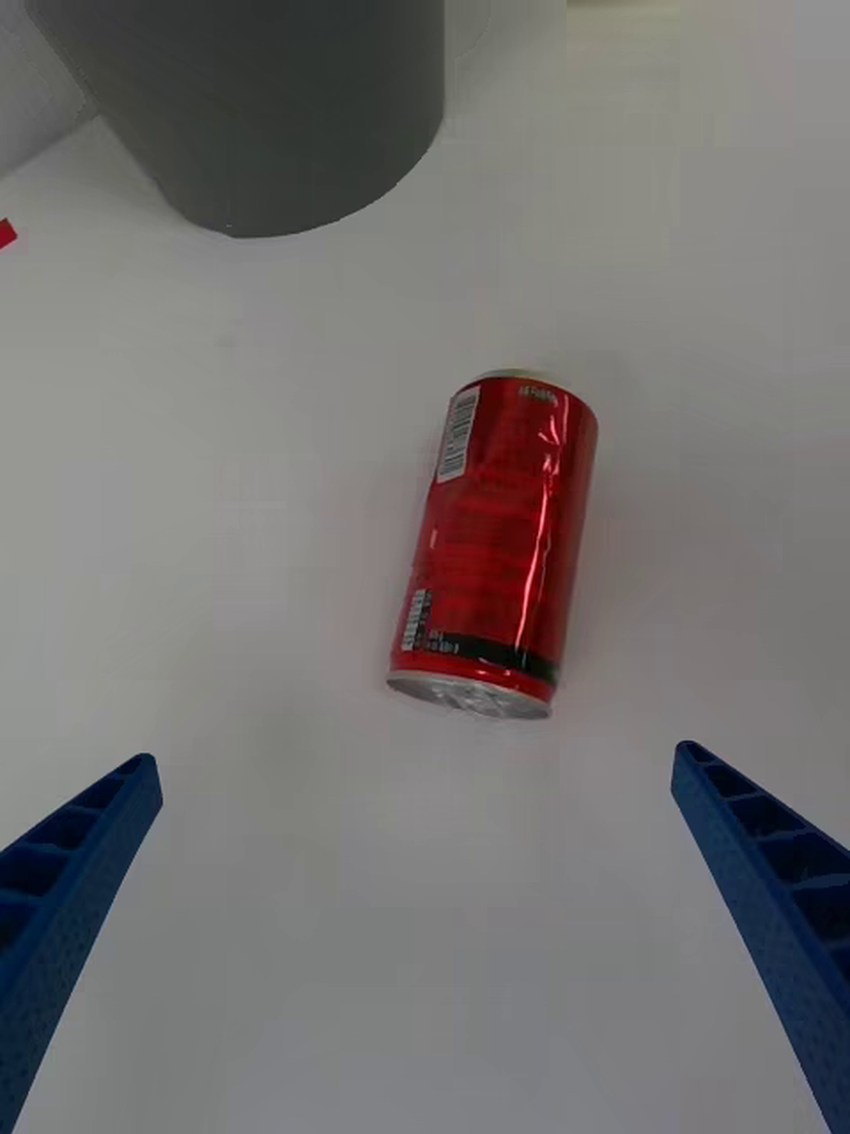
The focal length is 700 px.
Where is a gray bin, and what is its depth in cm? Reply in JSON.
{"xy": [264, 107], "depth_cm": 26.8}
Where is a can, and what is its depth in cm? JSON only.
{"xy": [494, 541], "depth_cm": 20.5}
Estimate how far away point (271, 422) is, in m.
0.294
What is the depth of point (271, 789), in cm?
23.9
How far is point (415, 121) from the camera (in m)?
0.316
